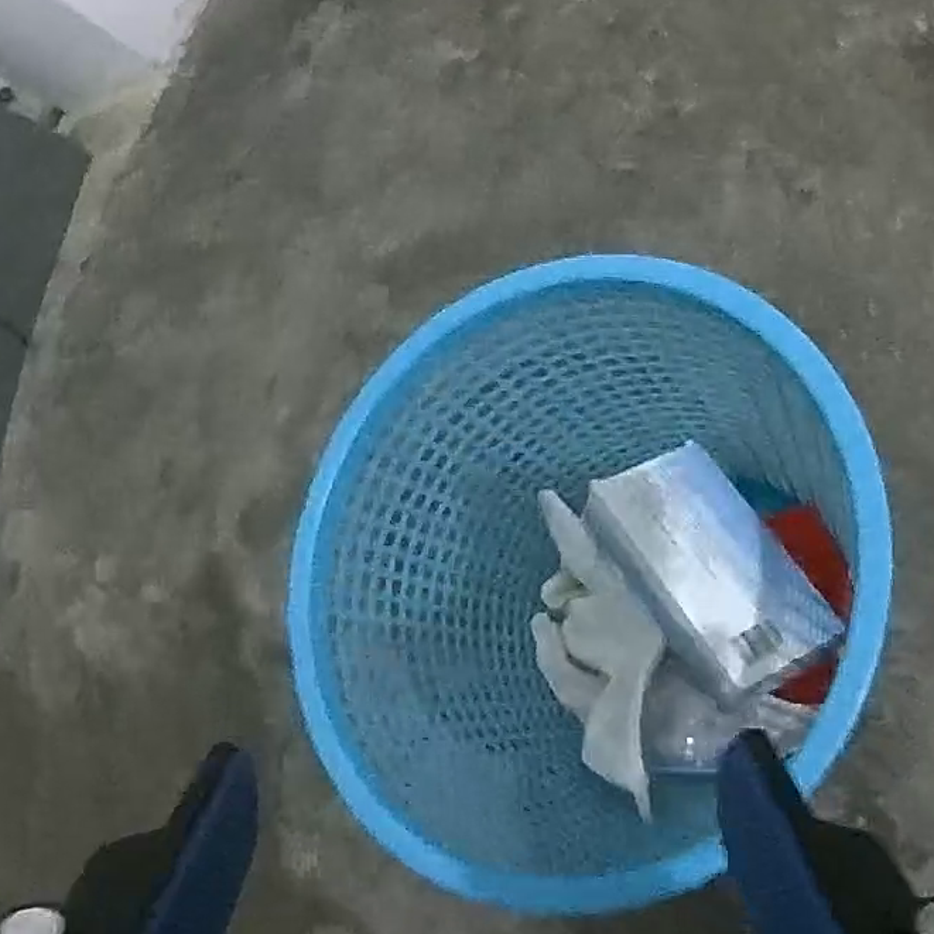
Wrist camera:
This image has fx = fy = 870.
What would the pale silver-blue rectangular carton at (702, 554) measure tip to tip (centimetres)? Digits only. 13.0
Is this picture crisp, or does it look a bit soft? It looks a bit soft, with fine details smeared.
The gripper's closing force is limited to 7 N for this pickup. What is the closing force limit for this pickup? 7 N
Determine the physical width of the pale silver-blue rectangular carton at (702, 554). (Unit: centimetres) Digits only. 7.5
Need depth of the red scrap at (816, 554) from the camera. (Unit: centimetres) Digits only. 42.5
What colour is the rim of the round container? Bright blue
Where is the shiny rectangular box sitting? It is inside the mesh basket, next to a crumpled whitish item.
